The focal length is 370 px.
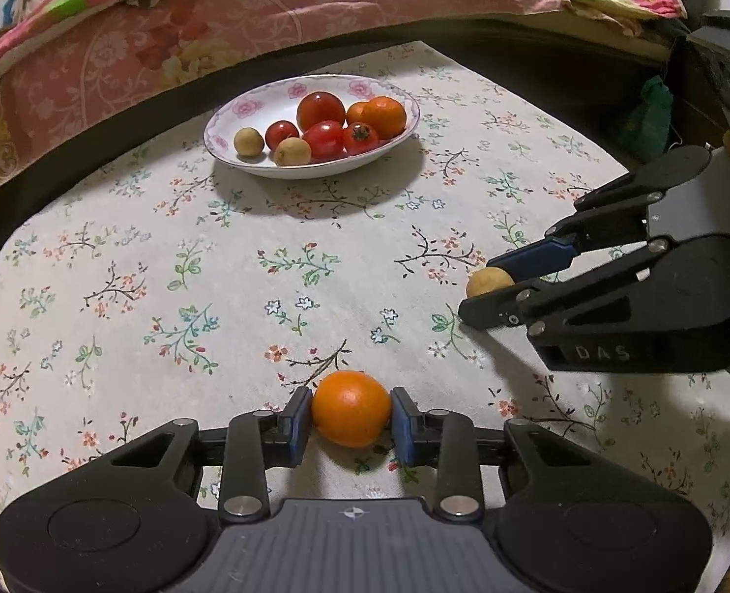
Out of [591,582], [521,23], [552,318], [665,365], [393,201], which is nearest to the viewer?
[591,582]

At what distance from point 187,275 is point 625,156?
1.263 meters

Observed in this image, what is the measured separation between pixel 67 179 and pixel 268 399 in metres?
0.351

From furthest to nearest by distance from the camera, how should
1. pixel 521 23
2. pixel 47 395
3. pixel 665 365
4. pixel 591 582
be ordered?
pixel 521 23 → pixel 47 395 → pixel 665 365 → pixel 591 582

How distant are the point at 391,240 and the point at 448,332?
7.5cm

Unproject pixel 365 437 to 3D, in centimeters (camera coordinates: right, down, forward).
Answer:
(0.0, 5.4, 13.4)

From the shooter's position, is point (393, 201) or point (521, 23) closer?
point (393, 201)

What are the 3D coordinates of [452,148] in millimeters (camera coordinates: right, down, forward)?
(78, -133, 304)

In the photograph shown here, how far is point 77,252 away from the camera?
0.768 feet

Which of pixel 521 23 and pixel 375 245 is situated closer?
pixel 375 245

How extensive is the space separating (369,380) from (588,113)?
0.975m

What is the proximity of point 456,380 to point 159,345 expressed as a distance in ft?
0.540

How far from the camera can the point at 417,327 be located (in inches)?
7.72

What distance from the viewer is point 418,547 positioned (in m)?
0.049

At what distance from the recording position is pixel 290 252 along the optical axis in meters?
0.229

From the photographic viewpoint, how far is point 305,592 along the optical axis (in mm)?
39

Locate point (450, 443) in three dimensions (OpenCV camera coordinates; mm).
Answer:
(22, 37, 86)

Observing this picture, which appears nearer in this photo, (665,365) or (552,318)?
(665,365)

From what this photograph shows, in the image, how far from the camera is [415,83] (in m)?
0.396

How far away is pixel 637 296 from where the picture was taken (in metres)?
0.091

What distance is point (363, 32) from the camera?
14.41 inches

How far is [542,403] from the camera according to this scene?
0.166 meters

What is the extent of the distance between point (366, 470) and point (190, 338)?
0.120m
